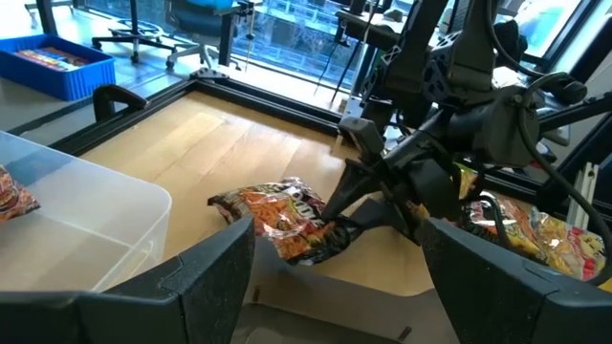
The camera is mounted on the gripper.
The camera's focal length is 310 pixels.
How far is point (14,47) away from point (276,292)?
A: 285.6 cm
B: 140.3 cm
A
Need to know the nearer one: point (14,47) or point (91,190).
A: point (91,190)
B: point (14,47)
A
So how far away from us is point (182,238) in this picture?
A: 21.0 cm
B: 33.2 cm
B
